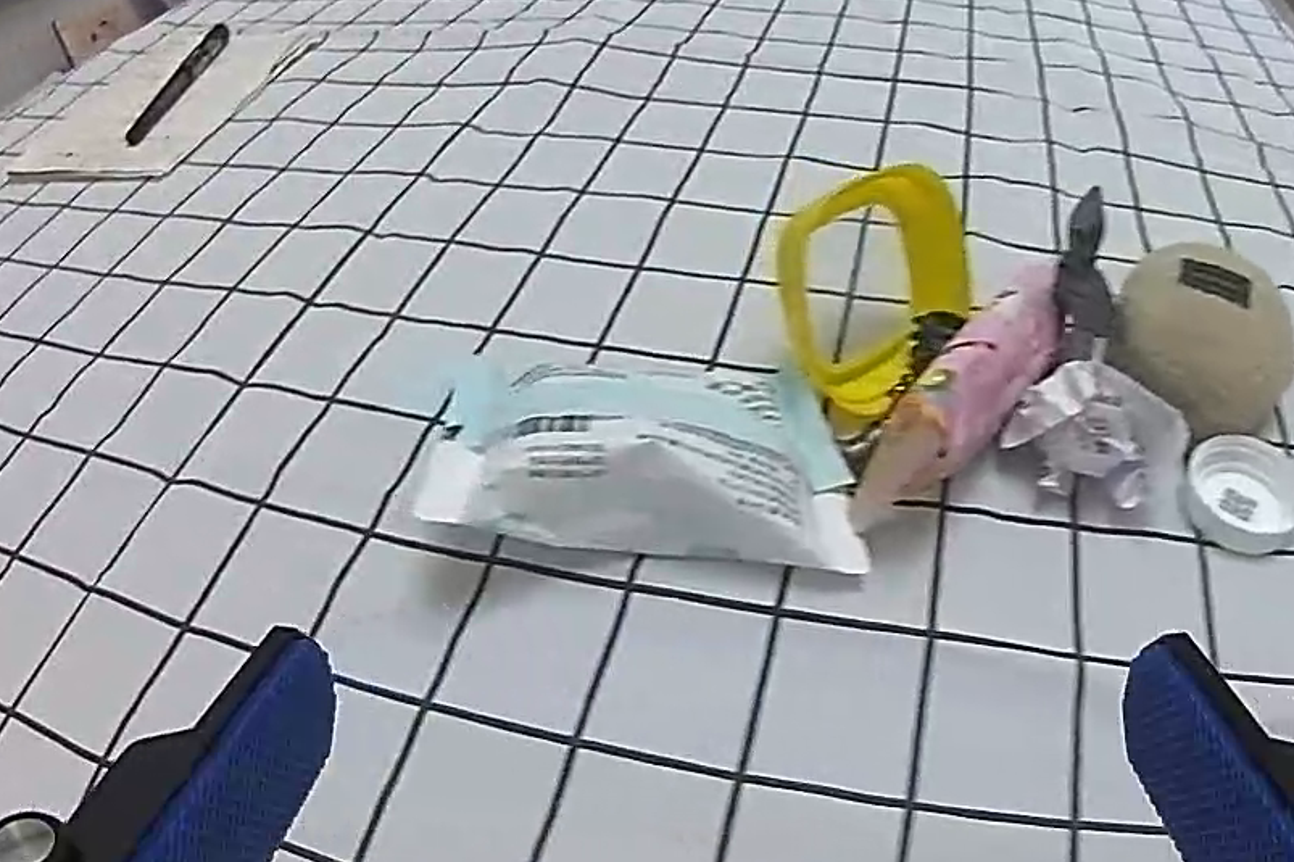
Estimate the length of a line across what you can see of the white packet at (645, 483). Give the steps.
Physical size ≈ 4.7 cm
Endpoints: (639, 553), (656, 376)
Apparent size = √((656 − 639)² + (553 − 376)²) = 178 px
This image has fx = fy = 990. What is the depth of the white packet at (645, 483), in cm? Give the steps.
Depth = focal length × physical size / apparent size = 990 × 4.7 / 178 = 26.1 cm
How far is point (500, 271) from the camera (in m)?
0.363
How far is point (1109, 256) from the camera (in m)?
0.376
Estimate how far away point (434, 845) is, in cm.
19.7
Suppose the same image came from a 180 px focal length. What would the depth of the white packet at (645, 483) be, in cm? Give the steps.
Depth = focal length × physical size / apparent size = 180 × 4.7 / 178 = 4.8 cm
